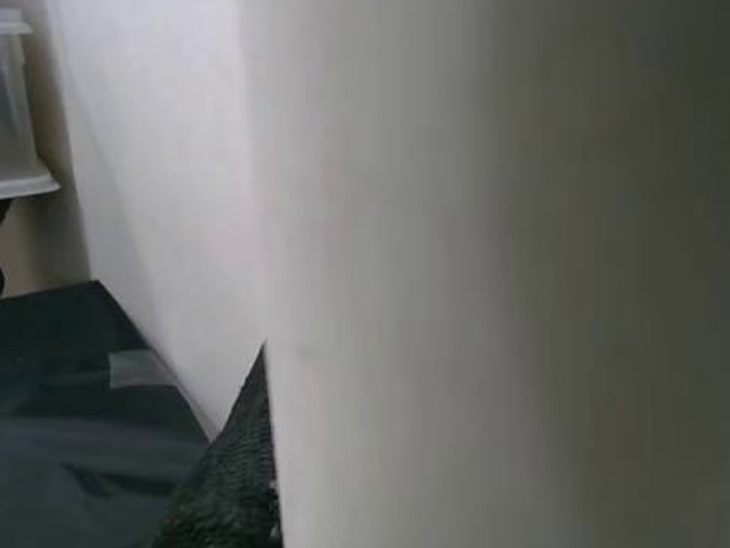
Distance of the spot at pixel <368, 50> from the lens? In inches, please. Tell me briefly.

Estimated at 1.6 in.

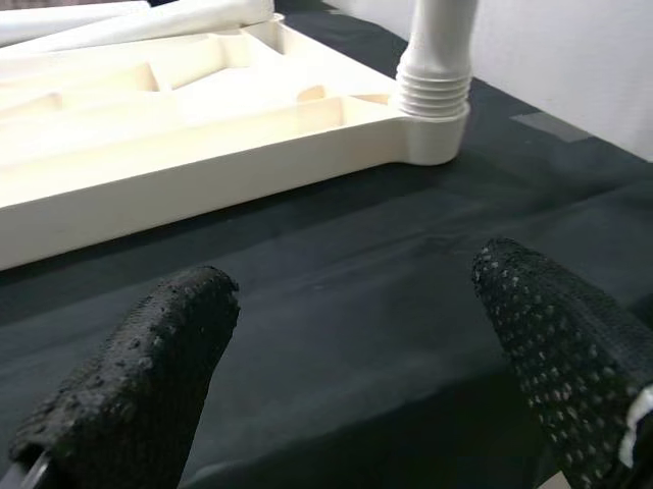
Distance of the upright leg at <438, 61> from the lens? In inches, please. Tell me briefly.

Estimated at 10.3 in.

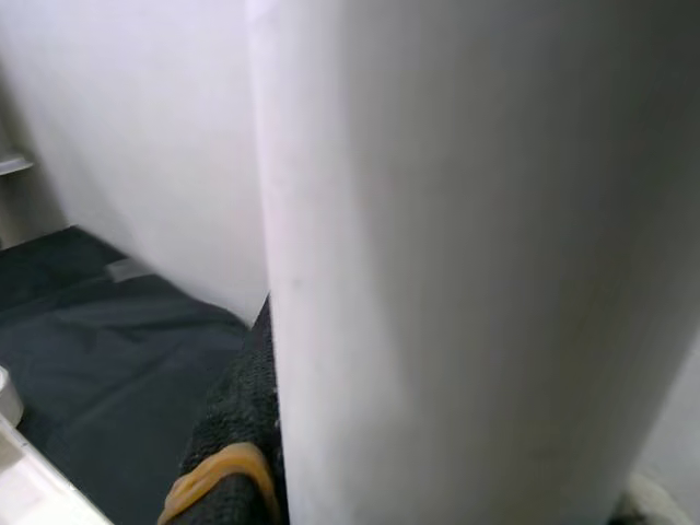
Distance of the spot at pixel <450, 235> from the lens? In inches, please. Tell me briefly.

Estimated at 1.7 in.

